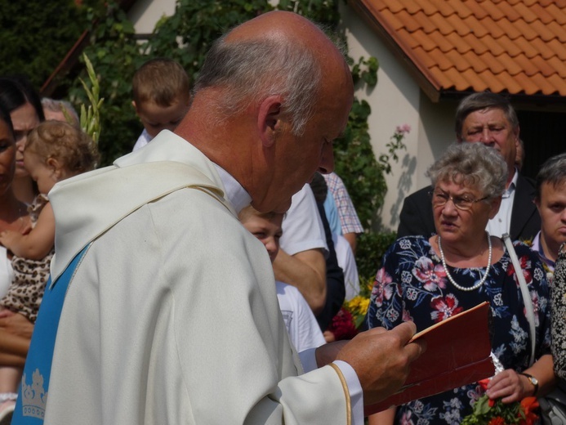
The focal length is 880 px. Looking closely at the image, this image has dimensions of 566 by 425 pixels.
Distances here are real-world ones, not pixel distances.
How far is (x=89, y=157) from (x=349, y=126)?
23.8 ft

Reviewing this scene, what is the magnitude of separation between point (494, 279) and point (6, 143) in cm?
229

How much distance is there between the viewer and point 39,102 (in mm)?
5035

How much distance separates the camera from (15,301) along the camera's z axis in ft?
12.9

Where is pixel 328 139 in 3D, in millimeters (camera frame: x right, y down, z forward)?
(115, -183, 2207)

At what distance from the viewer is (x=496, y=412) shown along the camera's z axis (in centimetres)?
372

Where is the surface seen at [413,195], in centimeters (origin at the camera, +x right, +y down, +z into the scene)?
(75, -10, 505)

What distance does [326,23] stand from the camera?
37.1ft

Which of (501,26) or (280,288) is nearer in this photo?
(280,288)

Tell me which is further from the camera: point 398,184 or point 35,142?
point 398,184

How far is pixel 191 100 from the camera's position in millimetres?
2230

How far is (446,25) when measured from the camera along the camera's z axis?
1104cm

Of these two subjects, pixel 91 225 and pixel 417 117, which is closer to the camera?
pixel 91 225

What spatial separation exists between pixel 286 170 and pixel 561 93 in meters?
9.44

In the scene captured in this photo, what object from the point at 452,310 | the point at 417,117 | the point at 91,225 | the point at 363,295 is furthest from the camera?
the point at 417,117

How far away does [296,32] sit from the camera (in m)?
2.11

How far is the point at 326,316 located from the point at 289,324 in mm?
735

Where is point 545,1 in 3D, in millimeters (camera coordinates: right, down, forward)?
(3555, -2854, 11906)

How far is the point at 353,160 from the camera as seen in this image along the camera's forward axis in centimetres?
1130

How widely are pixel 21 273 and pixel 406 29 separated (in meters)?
7.79

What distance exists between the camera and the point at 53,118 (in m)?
5.68

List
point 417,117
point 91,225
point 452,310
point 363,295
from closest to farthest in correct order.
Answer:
point 91,225
point 452,310
point 363,295
point 417,117

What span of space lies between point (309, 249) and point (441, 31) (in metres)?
7.30
